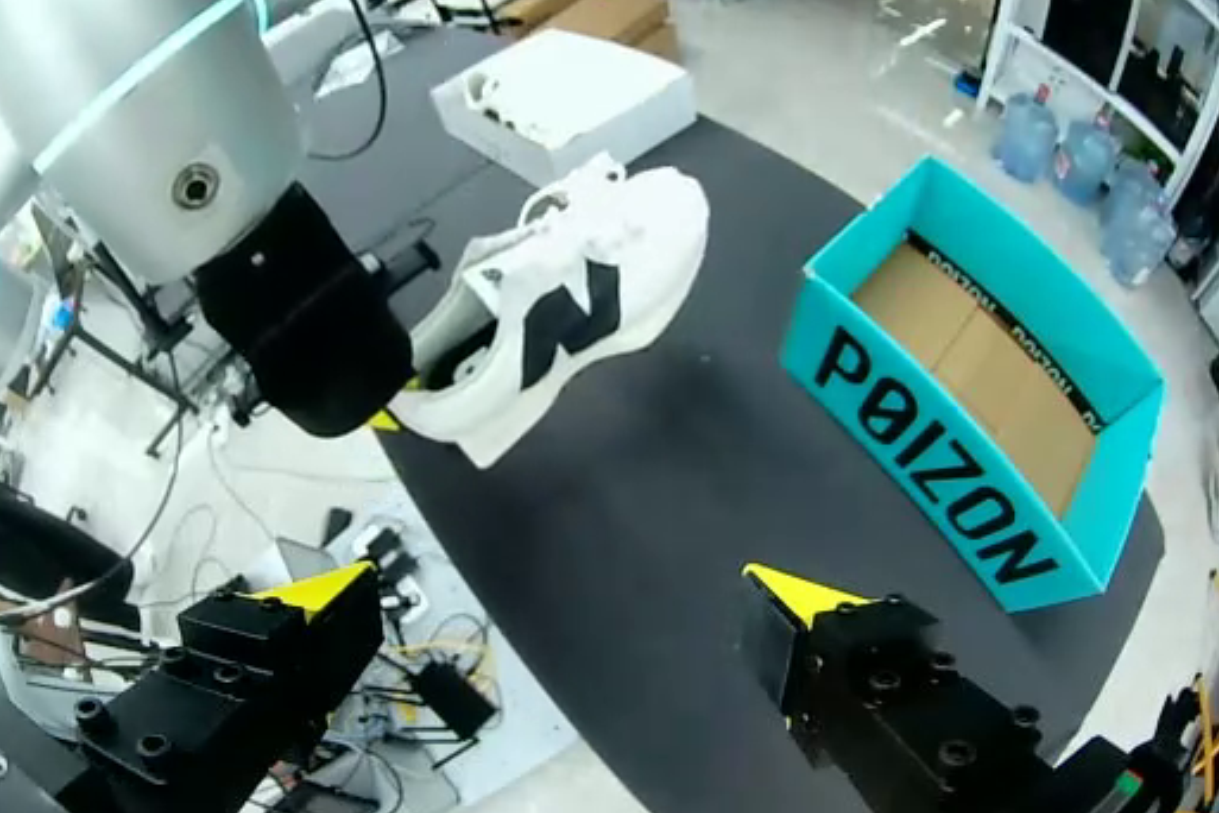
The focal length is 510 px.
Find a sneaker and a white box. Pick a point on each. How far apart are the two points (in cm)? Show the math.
Sneaker: at (561, 293), depth ~ 32.5 cm
White box: at (566, 96), depth ~ 71.2 cm
Offset across the image ~ 41.8 cm
Depth offset = 71.2 - 32.5 = 38.7 cm
Distance = sqrt(offset across the image**2 + depth offset**2) = sqrt(41.8**2 + 38.7**2) = 57.0 cm
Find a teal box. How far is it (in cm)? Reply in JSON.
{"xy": [973, 502], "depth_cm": 32.9}
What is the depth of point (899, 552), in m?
0.403
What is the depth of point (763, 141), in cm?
178.0
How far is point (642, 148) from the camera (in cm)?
69.7
